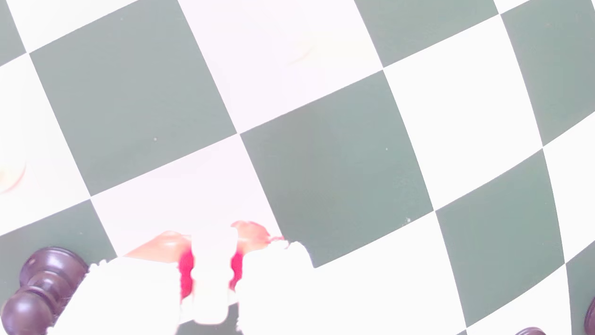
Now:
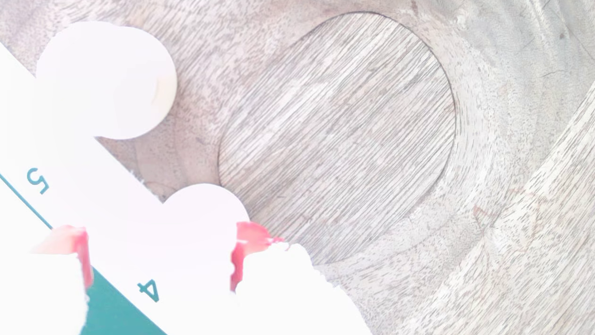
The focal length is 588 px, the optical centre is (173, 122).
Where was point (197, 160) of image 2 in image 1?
out of view
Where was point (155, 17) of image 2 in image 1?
out of view
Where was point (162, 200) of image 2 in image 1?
out of view
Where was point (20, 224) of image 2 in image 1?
out of view
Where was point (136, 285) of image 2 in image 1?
out of view
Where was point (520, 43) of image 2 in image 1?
out of view
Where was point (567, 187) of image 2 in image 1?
out of view
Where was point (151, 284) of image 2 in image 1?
out of view
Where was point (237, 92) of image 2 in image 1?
out of view
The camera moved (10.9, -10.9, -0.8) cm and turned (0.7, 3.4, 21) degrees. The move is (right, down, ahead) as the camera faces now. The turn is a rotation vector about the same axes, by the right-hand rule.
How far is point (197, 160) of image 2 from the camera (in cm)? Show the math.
Same point in image 1: out of view, so can't triangulate
Depth by eye ≈ 13.4 cm
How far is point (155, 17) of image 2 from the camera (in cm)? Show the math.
Same point in image 1: out of view, so can't triangulate
Depth by eye ≈ 13.2 cm
